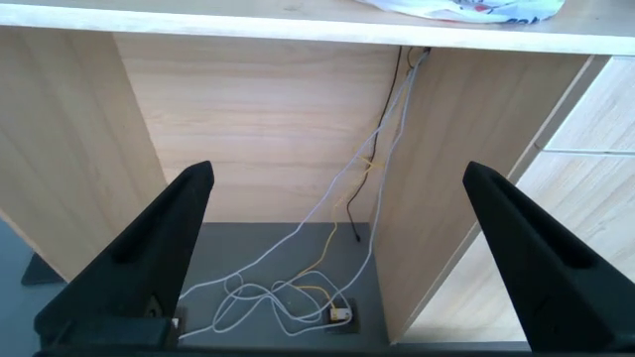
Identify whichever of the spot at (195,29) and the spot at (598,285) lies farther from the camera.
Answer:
Depth comparison of the spot at (195,29) and the spot at (598,285): the farther is the spot at (195,29).
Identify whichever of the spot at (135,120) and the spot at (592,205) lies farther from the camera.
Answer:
Depth comparison of the spot at (135,120) and the spot at (592,205): the farther is the spot at (135,120).
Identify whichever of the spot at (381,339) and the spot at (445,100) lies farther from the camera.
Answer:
Depth comparison of the spot at (381,339) and the spot at (445,100): the farther is the spot at (381,339).
